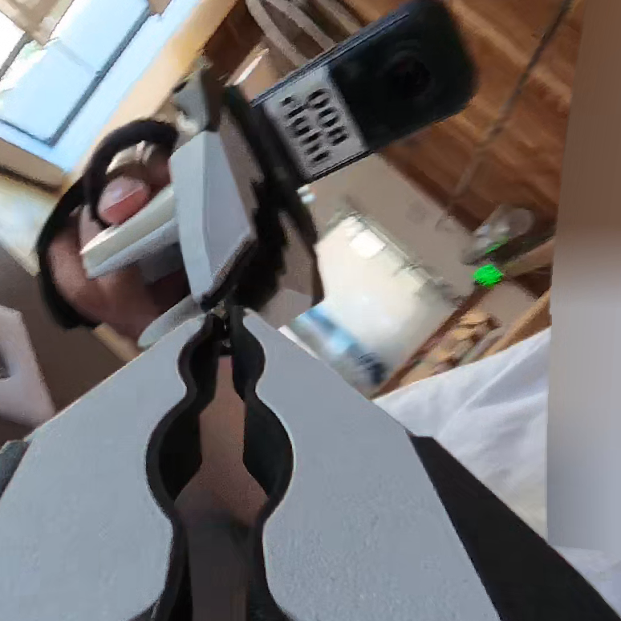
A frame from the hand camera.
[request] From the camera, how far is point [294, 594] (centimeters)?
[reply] It's roughly 7.0 centimeters from the lens.
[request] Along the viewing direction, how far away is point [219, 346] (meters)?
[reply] It's about 0.131 meters away.
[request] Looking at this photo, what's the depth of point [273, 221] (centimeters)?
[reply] Approximately 22.5 centimeters.
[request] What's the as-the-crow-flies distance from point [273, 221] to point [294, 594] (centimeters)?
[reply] 16.8 centimeters
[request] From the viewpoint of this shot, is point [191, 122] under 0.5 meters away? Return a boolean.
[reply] True
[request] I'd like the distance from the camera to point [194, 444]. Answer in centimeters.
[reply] Approximately 10.4 centimeters.
